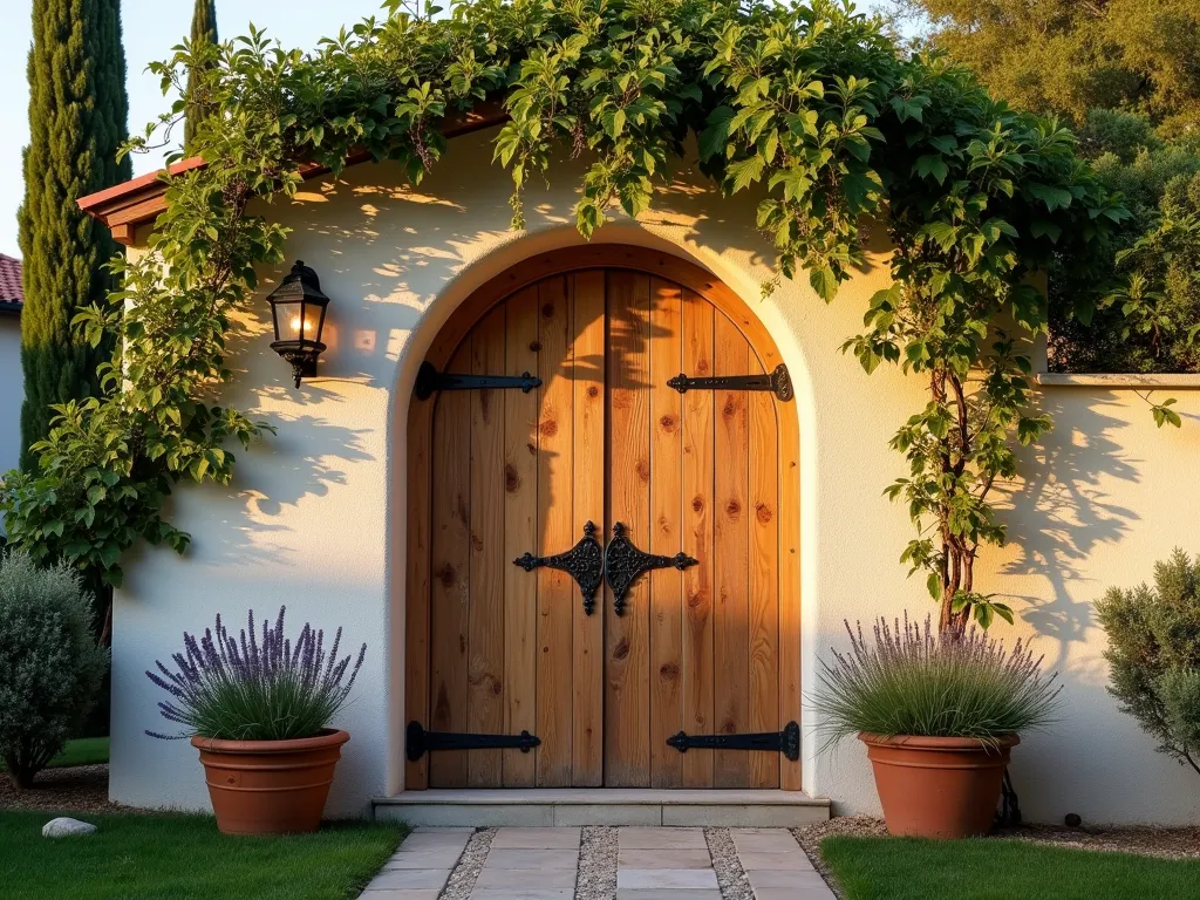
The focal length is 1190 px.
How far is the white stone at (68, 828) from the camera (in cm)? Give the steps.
Opposite edges: (41, 831), (95, 825)
Physical size ≈ 19.9 cm
Size in the image = √((95 − 41)² + (831 − 825)²) = 54 px
Depth = focal length × physical size ÷ size in the image = 1190 × 19.9 ÷ 54 = 438.5 cm
